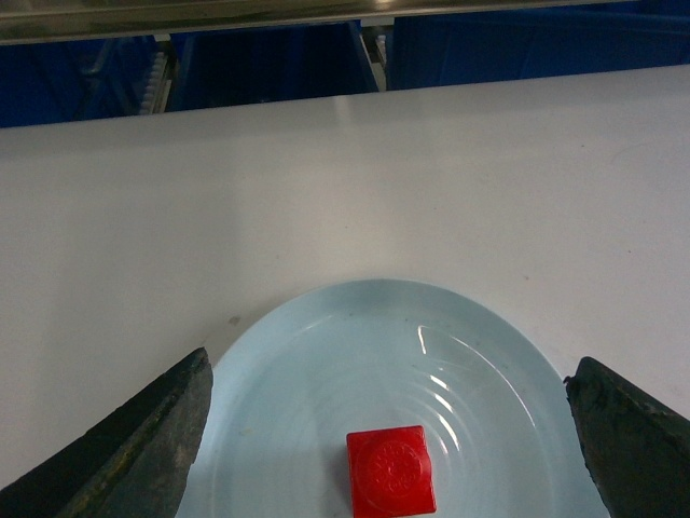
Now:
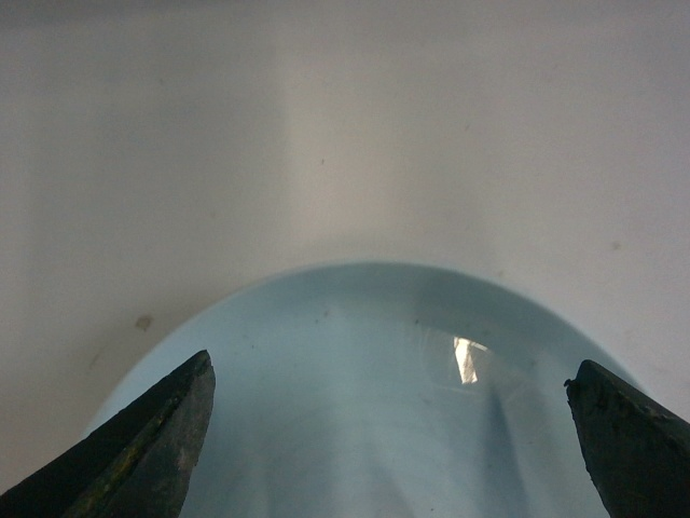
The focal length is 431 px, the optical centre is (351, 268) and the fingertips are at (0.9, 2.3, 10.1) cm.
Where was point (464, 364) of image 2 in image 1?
[435, 344]
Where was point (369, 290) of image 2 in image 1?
[377, 299]
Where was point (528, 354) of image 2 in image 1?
[475, 338]
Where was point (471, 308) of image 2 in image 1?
[439, 310]
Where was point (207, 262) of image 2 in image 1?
[273, 285]
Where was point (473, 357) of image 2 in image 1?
[441, 340]
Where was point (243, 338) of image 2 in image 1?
[297, 328]
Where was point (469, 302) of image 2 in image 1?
[438, 307]
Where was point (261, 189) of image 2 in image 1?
[307, 242]
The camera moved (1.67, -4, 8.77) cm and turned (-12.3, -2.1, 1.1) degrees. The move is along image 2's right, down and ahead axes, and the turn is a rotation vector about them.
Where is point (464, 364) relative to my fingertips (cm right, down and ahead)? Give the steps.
In image 1: (435, 344)
Lens distortion: small
With the camera's turn undone = (435, 344) rotated by (12.3, 2.1, -1.1) degrees = (451, 249)
Shift in y = 249 - 364 = -115 px
Pixels from centre = 249 - 268 = -19 px
Depth = (focal length × move down - pixels from centre × move ahead) / shift = (431 × (-4) - (-19) × 8.77) / (-115) = (-1724 - (-166.63)) / (-115) = -1557.37 / (-115) = 13.5 cm
Right of the camera = (x - centre x) × depth / focal length = (464 - 351) × 13.5 / 431 = 3.5 cm
Down from the camera = (y - centre y) × depth / focal length = (364 - 268) × 13.5 / 431 = 3.0 cm
Offset = (right, down, depth) - fingertips = (3.5, 3.0, 13.5) - (0.9, 2.3, 10.1) = (2.6, 0.7, 3.4) cm
Would the fingertips close on that exact spot? no
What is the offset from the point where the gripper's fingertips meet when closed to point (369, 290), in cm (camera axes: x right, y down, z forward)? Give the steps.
In image 1: (377, 299)
Lens distortion: small
With the camera's turn undone = (377, 299) rotated by (12.3, 2.1, -1.1) degrees = (393, 205)
Shift in y = 205 - 290 = -85 px
Pixels from centre = 205 - 268 = -63 px
Depth = (focal length × move down - pixels from centre × move ahead) / shift = (431 × (-4) - (-63) × 8.77) / (-85) = (-1724 - (-552.51)) / (-85) = -1171.49 / (-85) = 13.8 cm
Right of the camera = (x - centre x) × depth / focal length = (369 - 351) × 13.8 / 431 = 0.6 cm
Down from the camera = (y - centre y) × depth / focal length = (290 - 268) × 13.8 / 431 = 0.7 cm
Offset = (right, down, depth) - fingertips = (0.6, 0.7, 13.8) - (0.9, 2.3, 10.1) = (-0.3, -1.6, 3.7) cm
Would the fingertips close on that exact spot? no
